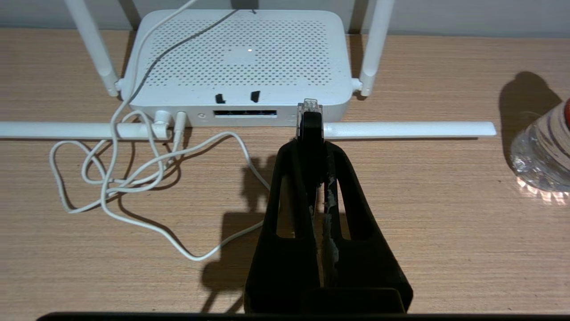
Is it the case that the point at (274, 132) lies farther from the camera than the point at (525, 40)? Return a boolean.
false

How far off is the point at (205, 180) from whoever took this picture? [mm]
~256 millimetres

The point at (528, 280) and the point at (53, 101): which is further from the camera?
the point at (53, 101)

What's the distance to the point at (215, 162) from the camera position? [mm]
~263 millimetres

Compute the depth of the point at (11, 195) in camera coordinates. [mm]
~252 millimetres

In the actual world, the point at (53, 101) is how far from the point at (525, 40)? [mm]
~516 millimetres

